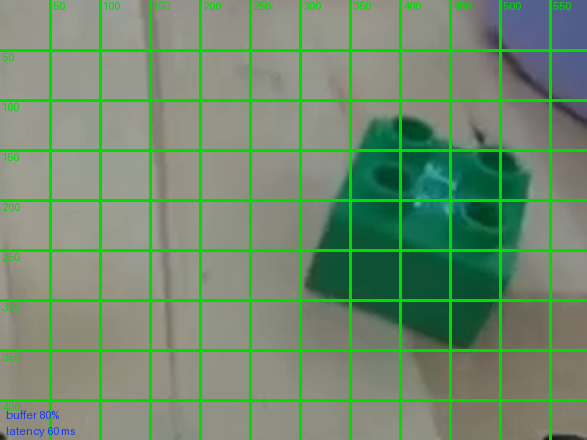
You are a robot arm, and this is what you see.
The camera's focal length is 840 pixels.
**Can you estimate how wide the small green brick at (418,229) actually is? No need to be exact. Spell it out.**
thirty-two millimetres

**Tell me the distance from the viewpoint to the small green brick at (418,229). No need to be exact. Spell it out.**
one hundred forty-three millimetres

